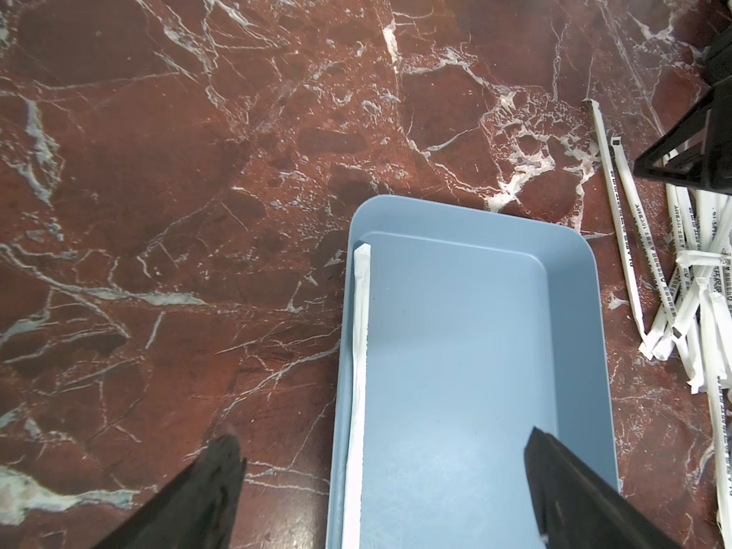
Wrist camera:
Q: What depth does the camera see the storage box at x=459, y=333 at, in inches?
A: 8.9 inches
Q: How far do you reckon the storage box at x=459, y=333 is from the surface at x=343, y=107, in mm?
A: 189 millimeters
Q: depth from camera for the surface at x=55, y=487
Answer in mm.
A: 171 millimeters
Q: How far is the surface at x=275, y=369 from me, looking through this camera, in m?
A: 0.199 meters
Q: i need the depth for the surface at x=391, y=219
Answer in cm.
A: 21.7 centimeters
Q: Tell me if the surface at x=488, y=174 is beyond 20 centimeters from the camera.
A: Yes
